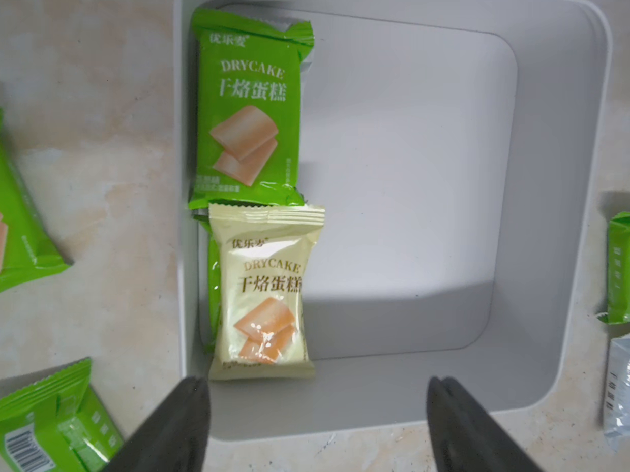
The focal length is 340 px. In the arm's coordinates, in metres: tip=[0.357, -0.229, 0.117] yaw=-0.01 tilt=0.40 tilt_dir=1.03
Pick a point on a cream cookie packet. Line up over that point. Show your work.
Cream cookie packet: at (265, 294)
Spot straight below the gripper: (274, 284)
Error right in the picture ≈ -0.005 m
Error up in the picture ≈ -0.004 m
Picture right, in the arm's axes = (cos(yaw), sin(yaw)) = (cos(-0.01), sin(-0.01)) = (1.000, -0.010)
Picture up, in the arm's axes = (-sin(yaw), cos(yaw)) = (0.010, 1.000)
Move = error right * picture right + error up * picture up = -0.005 * (1.000, -0.010) + (-0.004) * (0.010, 1.000) = (-0.005, -0.004) m
Target = tip + move = (0.357, -0.229) + (-0.005, -0.004) = (0.352, -0.233) m
Length of the move = sqrt((-0.005)^2 + (-0.004)^2) = 0.006 m
Lined up before the move (within 0.02 m)? 0.006 < 0.02, so yes
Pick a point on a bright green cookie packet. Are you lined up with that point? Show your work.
Bright green cookie packet: at (247, 108)
Spot straight below the gripper: (274, 284)
Error right in the picture ≈ -0.011 m
Error up in the picture ≈ 0.076 m
Picture right, in the arm's axes = (cos(yaw), sin(yaw)) = (cos(-0.01), sin(-0.01)) = (1.000, -0.010)
Picture up, in the arm's axes = (-sin(yaw), cos(yaw)) = (0.010, 1.000)
Move = error right * picture right + error up * picture up = -0.011 * (1.000, -0.010) + 0.076 * (0.010, 1.000) = (-0.010, 0.076) m
Target = tip + move = (0.357, -0.229) + (-0.010, 0.076) = (0.347, -0.153) m
Length of the move = sqrt((-0.010)^2 + 0.076^2) = 0.077 m
Lined up (within 0.02 m)? 0.077 >= 0.02, so no
